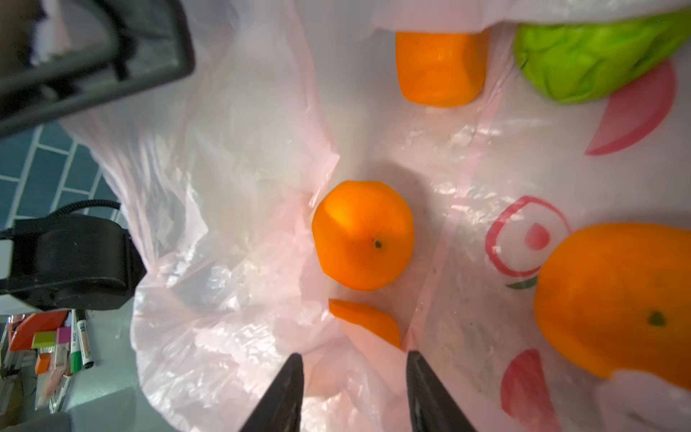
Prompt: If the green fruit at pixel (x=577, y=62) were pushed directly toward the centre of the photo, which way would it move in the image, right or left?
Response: Left

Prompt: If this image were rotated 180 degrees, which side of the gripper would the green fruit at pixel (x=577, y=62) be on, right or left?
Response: Left

